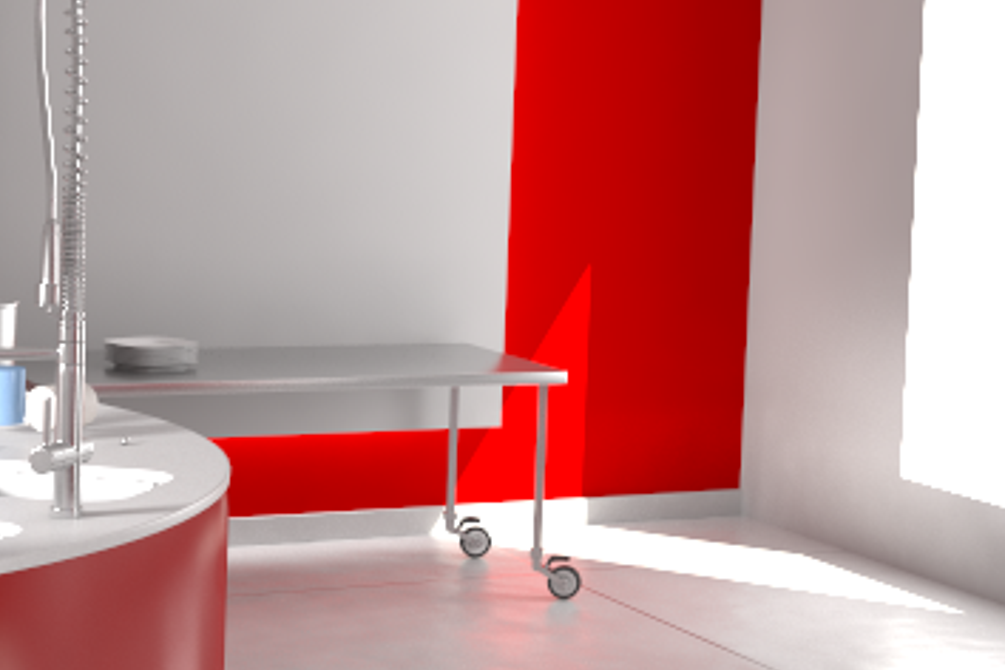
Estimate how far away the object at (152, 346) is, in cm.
707.4
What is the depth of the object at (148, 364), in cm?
707.8
